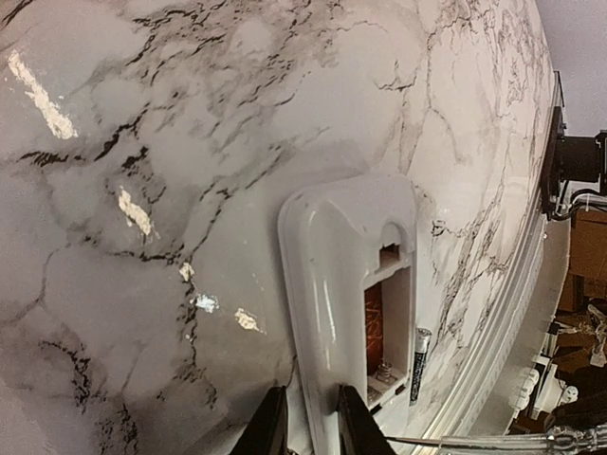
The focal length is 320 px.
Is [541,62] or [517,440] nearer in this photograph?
[517,440]

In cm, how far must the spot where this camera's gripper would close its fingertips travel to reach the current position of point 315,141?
8.1

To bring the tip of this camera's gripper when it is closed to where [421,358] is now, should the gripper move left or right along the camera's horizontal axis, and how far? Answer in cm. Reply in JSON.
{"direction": "right", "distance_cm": 5.2}

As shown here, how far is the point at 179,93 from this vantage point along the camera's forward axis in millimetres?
66

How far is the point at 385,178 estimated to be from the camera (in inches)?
3.54

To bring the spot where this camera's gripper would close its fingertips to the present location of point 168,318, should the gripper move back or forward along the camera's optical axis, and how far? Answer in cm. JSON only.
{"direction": "back", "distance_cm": 2.1}

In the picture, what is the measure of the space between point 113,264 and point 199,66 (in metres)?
0.051

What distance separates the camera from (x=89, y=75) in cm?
5.2

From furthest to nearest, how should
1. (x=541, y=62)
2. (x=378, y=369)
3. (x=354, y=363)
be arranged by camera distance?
1. (x=541, y=62)
2. (x=378, y=369)
3. (x=354, y=363)

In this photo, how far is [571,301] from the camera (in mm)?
2082

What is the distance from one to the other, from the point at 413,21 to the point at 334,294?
12.5 centimetres

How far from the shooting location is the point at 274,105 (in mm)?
83

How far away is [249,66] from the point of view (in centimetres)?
7.6

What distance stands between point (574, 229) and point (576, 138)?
6.792 feet

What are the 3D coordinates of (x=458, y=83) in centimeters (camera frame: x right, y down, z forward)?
(8.1, -8.1, 14.8)

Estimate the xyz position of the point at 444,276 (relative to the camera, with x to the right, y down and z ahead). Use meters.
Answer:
(0.071, 0.022, 0.158)

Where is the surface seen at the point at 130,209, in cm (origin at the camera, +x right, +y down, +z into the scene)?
(-4.0, -0.6, 6.3)

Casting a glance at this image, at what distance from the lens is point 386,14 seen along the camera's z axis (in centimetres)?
10.7

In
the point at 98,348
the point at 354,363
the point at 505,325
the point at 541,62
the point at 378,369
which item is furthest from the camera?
the point at 541,62

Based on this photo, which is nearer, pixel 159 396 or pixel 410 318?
pixel 159 396

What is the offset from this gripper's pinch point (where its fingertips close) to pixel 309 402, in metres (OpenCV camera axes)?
(-0.001, 0.003, 0.003)

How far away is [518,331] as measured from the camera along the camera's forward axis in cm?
31.6

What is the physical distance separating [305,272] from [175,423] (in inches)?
2.28

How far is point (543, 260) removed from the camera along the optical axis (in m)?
0.367

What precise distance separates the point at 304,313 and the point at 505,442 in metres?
0.076

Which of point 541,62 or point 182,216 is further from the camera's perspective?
point 541,62
